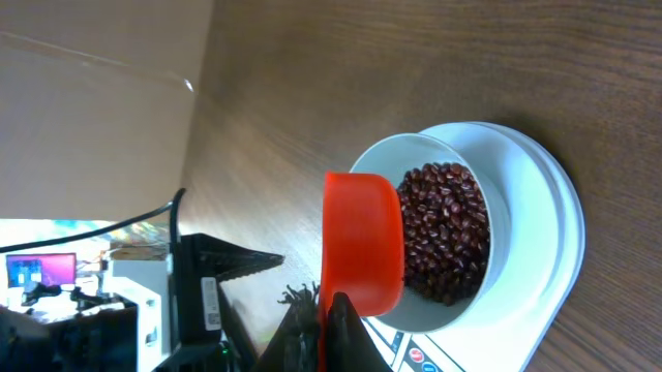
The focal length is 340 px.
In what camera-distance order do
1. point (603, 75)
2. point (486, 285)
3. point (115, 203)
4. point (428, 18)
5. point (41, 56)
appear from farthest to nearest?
point (115, 203) > point (41, 56) > point (428, 18) > point (603, 75) > point (486, 285)

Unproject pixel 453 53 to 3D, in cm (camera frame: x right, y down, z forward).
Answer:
(10.6, -11.1, 28.1)

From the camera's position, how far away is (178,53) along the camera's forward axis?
812 mm

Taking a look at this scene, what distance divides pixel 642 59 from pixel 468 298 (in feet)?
0.55

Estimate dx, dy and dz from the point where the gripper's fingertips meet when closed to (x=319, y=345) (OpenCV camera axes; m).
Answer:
(-0.002, 0.000, -0.023)

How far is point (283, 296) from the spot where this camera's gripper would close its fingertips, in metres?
0.40

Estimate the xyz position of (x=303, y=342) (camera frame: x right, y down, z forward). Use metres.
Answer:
(-0.005, 0.031, 0.065)

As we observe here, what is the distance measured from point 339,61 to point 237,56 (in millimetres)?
349

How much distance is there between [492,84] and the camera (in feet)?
0.83

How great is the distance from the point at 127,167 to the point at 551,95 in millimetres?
935

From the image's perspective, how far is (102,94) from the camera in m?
0.77

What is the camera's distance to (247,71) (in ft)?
2.05

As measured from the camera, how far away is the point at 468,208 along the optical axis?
21.5cm

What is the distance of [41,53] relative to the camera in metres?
0.69

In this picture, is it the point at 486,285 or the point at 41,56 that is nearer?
the point at 486,285

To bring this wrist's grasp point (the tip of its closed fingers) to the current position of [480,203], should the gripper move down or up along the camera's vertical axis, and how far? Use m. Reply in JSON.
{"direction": "up", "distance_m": 0.024}

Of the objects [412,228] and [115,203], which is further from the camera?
[115,203]

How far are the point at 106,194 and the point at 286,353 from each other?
99.1cm

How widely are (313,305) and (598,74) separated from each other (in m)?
0.23

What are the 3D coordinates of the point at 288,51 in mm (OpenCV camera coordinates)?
(-61, -204, 510)

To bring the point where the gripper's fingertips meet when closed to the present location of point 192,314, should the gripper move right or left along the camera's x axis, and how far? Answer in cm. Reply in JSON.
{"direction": "left", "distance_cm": 7.2}

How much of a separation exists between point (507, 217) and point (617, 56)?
11.5 cm

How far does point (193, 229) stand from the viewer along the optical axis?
2.748 feet

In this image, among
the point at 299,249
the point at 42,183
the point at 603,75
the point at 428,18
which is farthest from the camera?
the point at 42,183

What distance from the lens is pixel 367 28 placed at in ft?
1.21

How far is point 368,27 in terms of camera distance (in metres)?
0.37

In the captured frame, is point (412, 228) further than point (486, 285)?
Yes
